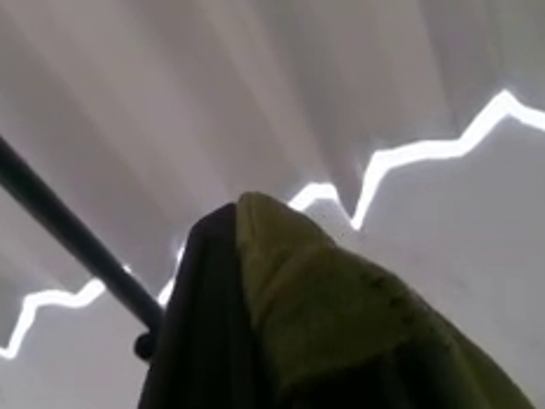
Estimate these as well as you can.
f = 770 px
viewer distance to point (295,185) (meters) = 1.46
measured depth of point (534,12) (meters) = 1.27
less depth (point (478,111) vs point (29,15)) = point (29,15)
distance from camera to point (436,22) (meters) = 1.25
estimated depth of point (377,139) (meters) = 1.44
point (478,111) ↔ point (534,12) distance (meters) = 0.22
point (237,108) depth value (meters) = 1.29
